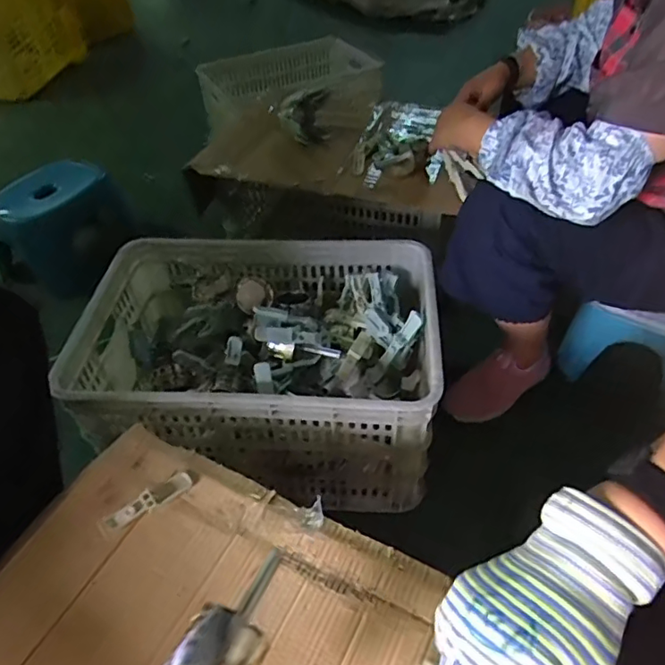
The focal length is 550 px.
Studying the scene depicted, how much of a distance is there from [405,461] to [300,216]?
1.992 ft

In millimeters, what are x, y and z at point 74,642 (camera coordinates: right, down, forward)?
(-234, 281, 502)

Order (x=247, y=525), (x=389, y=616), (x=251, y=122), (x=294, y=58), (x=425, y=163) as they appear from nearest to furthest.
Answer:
1. (x=389, y=616)
2. (x=247, y=525)
3. (x=425, y=163)
4. (x=251, y=122)
5. (x=294, y=58)

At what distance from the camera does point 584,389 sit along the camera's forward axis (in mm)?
1022

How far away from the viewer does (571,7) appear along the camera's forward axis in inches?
72.10

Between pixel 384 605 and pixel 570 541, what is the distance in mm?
263

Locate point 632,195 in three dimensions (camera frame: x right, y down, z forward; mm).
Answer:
(356, -163, 657)

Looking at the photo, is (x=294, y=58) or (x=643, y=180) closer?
(x=643, y=180)

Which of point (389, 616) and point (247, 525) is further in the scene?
point (247, 525)

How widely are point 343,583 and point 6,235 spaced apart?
1200 millimetres

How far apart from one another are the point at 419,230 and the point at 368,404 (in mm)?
555

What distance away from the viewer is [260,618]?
0.52 meters

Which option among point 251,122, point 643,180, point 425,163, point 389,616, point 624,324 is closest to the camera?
point 389,616

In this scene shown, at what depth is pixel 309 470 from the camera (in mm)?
880

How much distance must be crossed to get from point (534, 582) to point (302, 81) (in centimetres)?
185.2

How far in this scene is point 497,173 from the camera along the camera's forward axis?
70.4 centimetres

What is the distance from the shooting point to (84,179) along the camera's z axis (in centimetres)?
141.1

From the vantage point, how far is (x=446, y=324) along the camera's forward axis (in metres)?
1.03

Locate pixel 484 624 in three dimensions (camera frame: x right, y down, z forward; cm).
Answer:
(8.0, 15.3, 29.1)

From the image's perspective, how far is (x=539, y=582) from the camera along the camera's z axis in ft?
0.98

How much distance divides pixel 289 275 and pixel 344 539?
1.739 feet

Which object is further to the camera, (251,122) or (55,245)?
(251,122)

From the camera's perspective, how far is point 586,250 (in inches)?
28.82
